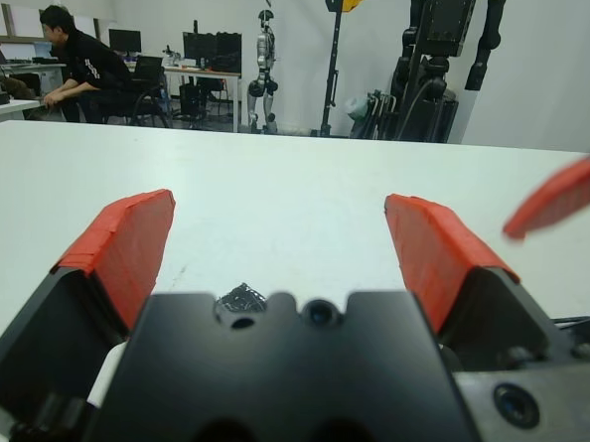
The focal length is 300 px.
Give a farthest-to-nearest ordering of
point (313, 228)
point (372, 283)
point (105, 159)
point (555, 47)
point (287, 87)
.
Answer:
point (287, 87), point (555, 47), point (105, 159), point (313, 228), point (372, 283)

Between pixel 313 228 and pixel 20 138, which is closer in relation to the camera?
pixel 313 228

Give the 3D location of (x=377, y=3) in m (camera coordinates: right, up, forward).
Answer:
(0.683, 1.795, 2.523)

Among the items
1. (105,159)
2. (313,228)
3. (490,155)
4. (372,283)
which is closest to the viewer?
(372,283)

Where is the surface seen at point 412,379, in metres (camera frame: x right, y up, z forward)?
(0.017, -0.024, 0.045)

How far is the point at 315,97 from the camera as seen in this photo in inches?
111.02

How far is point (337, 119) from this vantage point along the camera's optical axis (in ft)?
9.60

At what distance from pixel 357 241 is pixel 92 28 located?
407.1 cm

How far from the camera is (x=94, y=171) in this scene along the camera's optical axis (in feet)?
1.32

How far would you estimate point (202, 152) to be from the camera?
1.787 feet

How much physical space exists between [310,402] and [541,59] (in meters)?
2.92

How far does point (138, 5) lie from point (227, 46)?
1092mm

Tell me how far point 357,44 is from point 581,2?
1.53m

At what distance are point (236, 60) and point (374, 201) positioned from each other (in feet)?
9.98

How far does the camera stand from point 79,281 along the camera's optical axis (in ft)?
0.23

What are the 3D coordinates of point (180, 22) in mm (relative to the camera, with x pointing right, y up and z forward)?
(-1169, 2024, 3020)

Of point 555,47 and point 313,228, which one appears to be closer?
point 313,228

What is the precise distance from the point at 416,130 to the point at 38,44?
3.47 metres

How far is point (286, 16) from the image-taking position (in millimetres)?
2533

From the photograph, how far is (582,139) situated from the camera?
224.1 centimetres

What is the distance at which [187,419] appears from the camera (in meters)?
0.04

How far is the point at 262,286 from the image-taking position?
228 millimetres

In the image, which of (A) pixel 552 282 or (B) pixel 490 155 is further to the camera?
(B) pixel 490 155
